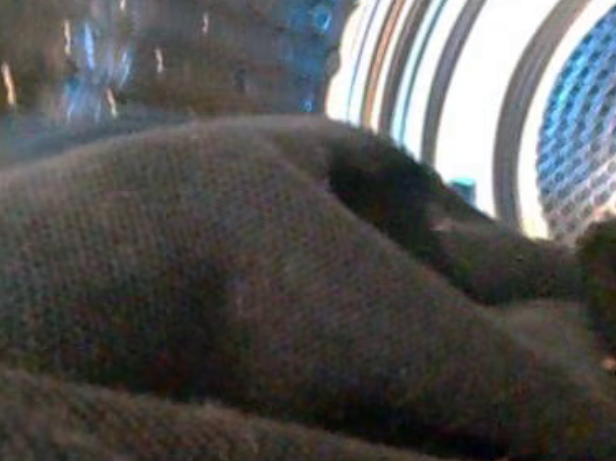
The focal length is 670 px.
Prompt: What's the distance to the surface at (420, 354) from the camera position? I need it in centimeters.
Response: 6.7 cm

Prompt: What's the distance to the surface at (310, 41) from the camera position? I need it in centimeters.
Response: 50.4 cm

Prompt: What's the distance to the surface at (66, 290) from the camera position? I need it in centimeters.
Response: 6.0 cm

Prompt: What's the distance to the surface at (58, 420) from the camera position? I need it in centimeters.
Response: 6.6 cm

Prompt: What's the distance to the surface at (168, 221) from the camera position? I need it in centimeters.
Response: 6.3 cm

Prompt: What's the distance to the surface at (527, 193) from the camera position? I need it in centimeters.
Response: 52.4 cm

